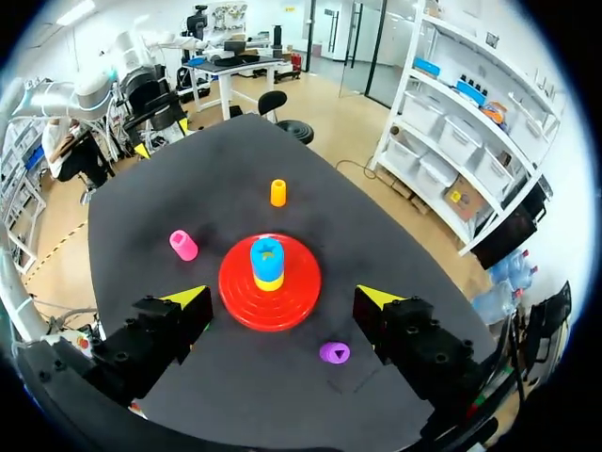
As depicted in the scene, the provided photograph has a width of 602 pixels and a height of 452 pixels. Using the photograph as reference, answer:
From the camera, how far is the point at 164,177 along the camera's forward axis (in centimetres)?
46.6

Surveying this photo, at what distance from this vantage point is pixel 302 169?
490 mm

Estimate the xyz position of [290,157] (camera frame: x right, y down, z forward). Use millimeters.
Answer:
(1, -166, 516)

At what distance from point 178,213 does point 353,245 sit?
15.09 inches

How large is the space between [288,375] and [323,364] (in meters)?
0.057

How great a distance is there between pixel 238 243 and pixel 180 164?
0.336 m

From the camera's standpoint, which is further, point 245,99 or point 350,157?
point 245,99

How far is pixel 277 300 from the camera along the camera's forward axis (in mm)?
290

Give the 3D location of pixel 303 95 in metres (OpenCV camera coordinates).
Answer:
(0.197, -1.798, 2.473)

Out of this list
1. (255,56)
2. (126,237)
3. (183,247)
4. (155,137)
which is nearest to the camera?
(183,247)

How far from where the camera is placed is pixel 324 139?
1823mm

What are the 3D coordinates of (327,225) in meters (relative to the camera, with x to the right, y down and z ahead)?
(0.077, 0.011, 0.400)

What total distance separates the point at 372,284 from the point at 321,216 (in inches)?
6.84

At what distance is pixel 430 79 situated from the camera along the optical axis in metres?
0.752

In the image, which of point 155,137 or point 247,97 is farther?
point 247,97

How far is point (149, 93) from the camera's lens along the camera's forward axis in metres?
0.252

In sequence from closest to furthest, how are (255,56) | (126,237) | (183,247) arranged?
(183,247)
(126,237)
(255,56)

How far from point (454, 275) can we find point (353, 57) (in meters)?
3.523

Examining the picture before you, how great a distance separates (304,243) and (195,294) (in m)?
0.296

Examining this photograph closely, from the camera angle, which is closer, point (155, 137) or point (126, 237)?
point (126, 237)

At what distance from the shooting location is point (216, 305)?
11.76 inches

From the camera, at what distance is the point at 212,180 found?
46.2 centimetres

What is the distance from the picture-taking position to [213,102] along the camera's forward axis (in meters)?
2.304
